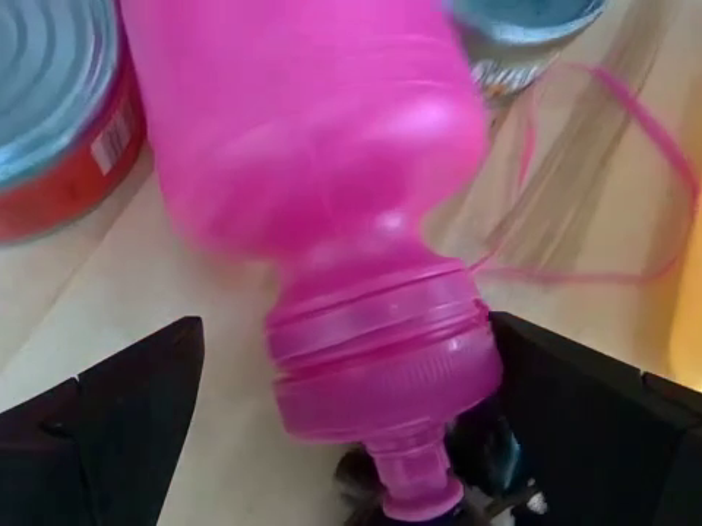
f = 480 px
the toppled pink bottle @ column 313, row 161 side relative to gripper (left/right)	left
